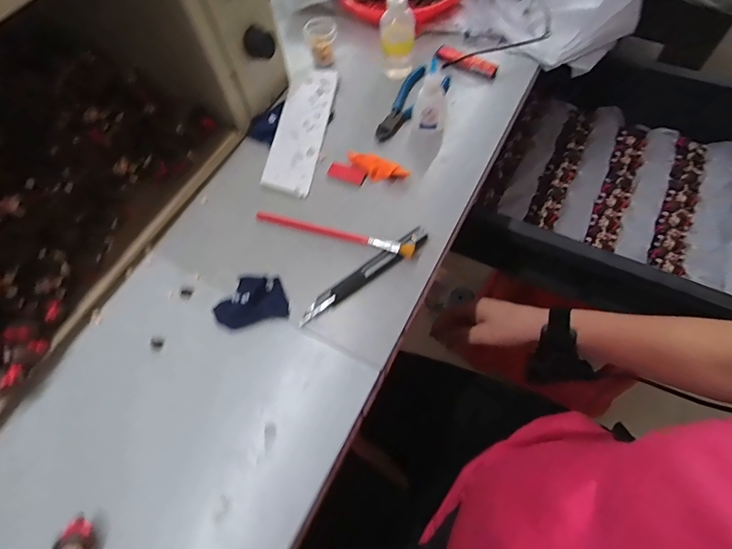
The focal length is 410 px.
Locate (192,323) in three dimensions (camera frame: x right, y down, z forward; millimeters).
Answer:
(-159, 45, 373)

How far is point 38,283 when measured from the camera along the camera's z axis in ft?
1.207

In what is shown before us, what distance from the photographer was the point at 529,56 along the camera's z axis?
0.512 metres

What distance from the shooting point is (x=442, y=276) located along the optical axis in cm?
98.3

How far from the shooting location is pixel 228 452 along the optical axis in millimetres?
323

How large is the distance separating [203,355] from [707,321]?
1.576 ft

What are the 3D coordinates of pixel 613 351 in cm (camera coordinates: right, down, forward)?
(25.8, 8.0, 42.5)

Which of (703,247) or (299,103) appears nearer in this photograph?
(299,103)

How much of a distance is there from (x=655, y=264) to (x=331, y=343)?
1.766 ft

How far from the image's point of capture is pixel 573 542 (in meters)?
0.240

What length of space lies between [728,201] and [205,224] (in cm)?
79.1

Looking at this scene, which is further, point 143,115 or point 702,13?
point 702,13

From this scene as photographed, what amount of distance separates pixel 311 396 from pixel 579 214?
0.544m

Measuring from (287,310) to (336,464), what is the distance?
13.8 centimetres

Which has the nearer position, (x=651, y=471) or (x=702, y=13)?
(x=651, y=471)

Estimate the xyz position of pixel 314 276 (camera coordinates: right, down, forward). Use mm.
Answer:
(-49, 2, 390)

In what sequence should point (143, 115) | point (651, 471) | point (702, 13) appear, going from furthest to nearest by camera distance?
1. point (702, 13)
2. point (143, 115)
3. point (651, 471)

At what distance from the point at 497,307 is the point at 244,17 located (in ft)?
1.380

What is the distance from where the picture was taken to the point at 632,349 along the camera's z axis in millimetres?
412

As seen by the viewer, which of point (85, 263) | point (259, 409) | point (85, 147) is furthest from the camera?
point (85, 147)

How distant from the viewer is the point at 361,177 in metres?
0.437

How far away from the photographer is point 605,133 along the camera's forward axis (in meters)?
0.731

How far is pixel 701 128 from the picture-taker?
0.710m
